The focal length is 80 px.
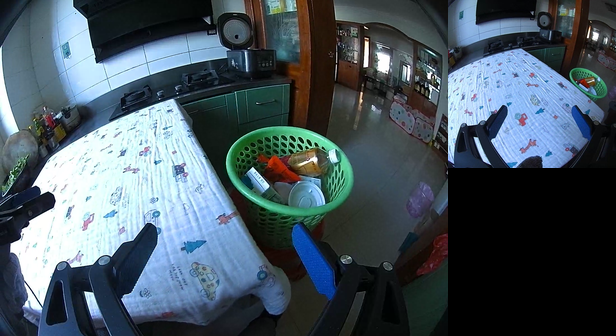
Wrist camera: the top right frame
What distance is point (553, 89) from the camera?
30.7 cm

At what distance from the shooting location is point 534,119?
0.21 m

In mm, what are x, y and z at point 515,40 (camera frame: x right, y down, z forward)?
(-270, -677, 1092)

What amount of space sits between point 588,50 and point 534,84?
5470 mm

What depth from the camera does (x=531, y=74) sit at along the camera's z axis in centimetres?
37.6

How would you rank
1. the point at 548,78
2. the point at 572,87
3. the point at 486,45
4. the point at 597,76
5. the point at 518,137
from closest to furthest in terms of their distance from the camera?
the point at 518,137 → the point at 572,87 → the point at 548,78 → the point at 597,76 → the point at 486,45

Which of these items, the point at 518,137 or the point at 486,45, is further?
the point at 486,45

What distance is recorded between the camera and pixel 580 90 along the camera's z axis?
0.30 metres

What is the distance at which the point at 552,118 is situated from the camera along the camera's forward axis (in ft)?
0.71

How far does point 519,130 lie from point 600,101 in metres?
1.65

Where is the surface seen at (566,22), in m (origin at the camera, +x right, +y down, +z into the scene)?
(0.502, -0.976, 0.884)

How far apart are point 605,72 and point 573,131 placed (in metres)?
3.12

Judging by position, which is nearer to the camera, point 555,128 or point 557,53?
point 555,128

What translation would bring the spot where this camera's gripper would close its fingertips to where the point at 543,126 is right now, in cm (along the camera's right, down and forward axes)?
(1.6, 8.5, 6.7)

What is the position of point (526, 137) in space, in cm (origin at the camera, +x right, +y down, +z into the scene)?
(-1.9, 13.9, 17.5)

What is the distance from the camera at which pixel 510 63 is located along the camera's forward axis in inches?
18.20

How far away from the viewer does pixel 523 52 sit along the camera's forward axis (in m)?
0.62

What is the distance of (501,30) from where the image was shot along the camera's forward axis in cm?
91.3

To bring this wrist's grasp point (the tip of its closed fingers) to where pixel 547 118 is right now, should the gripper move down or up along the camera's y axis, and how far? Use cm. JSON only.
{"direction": "down", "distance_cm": 6.8}

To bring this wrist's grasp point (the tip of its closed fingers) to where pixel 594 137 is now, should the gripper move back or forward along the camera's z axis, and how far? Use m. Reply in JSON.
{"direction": "back", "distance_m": 0.092}

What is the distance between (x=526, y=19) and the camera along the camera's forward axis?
961 millimetres

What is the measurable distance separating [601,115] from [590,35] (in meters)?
5.87

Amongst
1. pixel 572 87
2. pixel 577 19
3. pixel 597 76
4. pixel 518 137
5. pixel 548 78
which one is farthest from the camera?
pixel 577 19

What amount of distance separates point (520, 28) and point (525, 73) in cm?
106.3

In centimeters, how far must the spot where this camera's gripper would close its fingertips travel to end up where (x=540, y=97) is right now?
14.8

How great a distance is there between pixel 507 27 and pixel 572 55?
107.7 centimetres

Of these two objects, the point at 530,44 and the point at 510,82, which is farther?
the point at 530,44
